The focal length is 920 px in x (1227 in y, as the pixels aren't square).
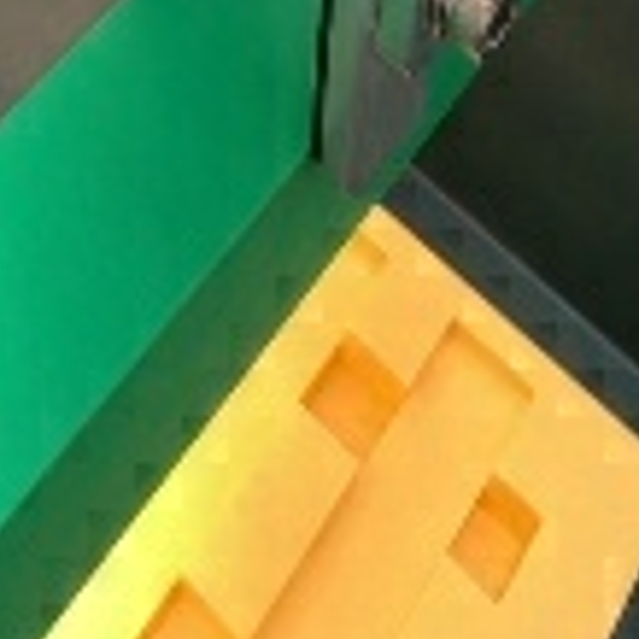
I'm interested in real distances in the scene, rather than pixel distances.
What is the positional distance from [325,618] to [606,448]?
12.2 centimetres

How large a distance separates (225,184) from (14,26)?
0.412 m

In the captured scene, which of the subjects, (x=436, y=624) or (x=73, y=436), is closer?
(x=73, y=436)

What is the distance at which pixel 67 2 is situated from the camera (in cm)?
50.4

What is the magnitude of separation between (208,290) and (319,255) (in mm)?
34

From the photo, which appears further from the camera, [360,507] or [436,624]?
[360,507]

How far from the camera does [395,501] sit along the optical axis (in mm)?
371

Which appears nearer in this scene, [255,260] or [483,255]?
[255,260]

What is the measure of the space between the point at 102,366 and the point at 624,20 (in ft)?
0.958

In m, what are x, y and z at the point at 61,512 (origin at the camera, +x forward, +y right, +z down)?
(0.120, -0.034, 0.019)

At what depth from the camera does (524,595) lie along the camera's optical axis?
352 mm

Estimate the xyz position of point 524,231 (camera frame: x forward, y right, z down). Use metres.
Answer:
(0.455, 0.098, -0.033)

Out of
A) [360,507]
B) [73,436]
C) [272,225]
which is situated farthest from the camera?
[360,507]

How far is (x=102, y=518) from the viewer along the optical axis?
0.434 feet

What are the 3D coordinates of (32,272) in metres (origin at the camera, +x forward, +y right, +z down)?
(0.121, -0.039, -0.005)

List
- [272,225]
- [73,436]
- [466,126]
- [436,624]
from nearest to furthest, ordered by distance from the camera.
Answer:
1. [73,436]
2. [272,225]
3. [436,624]
4. [466,126]

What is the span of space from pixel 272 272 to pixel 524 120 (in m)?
0.296

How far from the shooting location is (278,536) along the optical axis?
0.350m

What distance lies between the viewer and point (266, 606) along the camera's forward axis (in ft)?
1.114

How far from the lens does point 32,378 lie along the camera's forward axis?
11.5 cm

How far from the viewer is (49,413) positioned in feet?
0.374

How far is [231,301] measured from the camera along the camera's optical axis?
0.445ft

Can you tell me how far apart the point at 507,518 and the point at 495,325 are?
0.194ft
